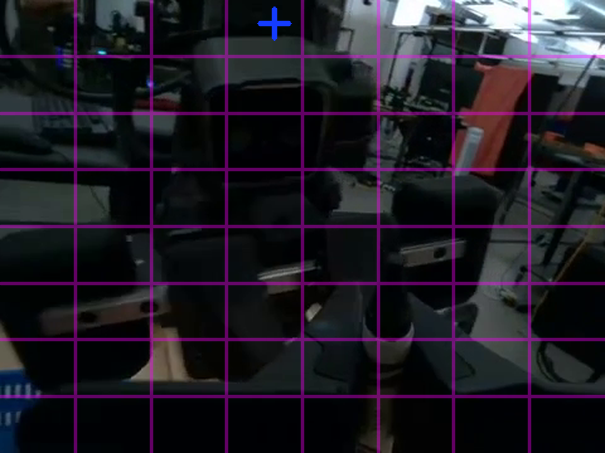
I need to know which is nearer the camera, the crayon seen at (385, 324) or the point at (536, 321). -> The crayon seen at (385, 324)
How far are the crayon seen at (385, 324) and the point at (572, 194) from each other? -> 3.31 metres
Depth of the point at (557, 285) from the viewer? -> 2.11 metres
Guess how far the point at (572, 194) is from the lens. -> 2.77 metres
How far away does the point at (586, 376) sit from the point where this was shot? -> 1.96 metres
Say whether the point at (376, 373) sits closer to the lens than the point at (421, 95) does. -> Yes
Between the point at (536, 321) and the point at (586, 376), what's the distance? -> 0.36 metres
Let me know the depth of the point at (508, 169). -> 4.81 metres
